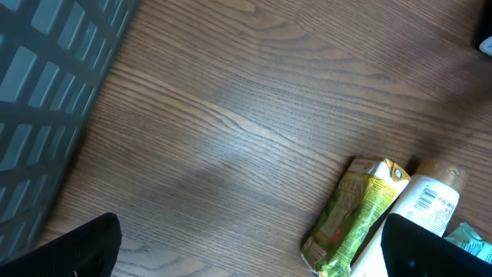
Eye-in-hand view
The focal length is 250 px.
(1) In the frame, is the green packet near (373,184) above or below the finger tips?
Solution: In the frame, the green packet near (373,184) is above the finger tips.
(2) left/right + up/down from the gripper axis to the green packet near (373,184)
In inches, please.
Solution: The sideways and vertical offset from the gripper's axis to the green packet near (373,184) is 4.9 inches to the right and 2.9 inches down.
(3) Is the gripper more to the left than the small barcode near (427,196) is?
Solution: Yes
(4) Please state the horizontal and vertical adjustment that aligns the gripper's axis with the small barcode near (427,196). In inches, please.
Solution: Move the gripper 7.7 inches to the right and 4.0 inches down.
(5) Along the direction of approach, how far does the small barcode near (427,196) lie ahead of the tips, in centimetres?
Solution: 14.3 centimetres more.
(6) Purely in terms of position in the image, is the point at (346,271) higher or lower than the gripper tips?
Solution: The point at (346,271) is lower in the image.
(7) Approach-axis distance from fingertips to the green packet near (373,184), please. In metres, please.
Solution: About 0.128 metres.
